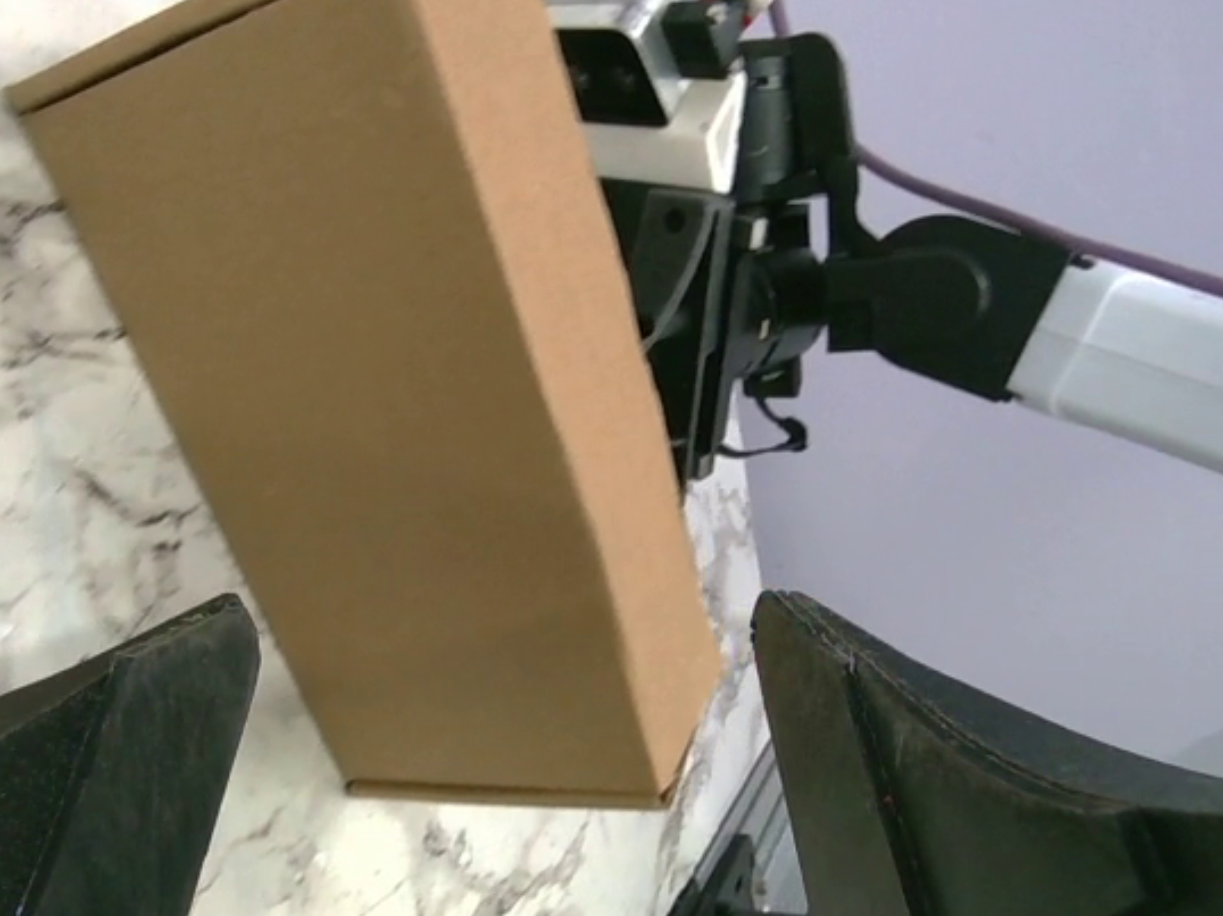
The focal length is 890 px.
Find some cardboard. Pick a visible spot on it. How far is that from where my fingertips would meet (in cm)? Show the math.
Where the fingertips would meet: pixel (503, 611), depth ~ 14.9 cm
Cardboard: pixel (323, 176), depth ~ 15.6 cm
Forward = object depth - fingertip depth = 15.6 - 14.9 = 0.7 cm
Right of the fingertips ~ -3.2 cm
Down from the fingertips ~ -7.6 cm
Distance = sqrt(forward**2 + right**2 + down**2) = sqrt(0.7**2 + (-3.2)**2 + (-7.6)**2) = 8.3 cm
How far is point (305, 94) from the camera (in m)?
0.150
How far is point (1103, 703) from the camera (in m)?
0.658
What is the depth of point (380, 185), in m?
0.153
